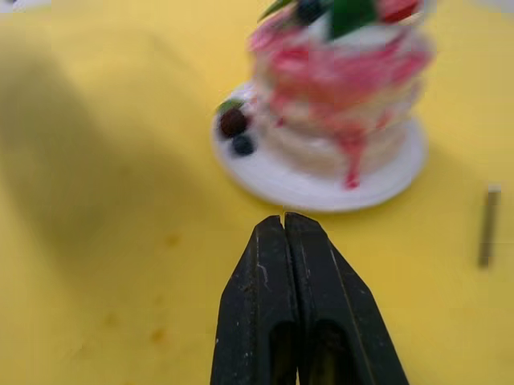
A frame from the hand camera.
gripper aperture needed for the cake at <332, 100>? In reality, the cake at <332, 100> is 7.8 centimeters wide.
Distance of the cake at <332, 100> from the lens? From the lens, the cake at <332, 100> is about 13.8 centimeters away.
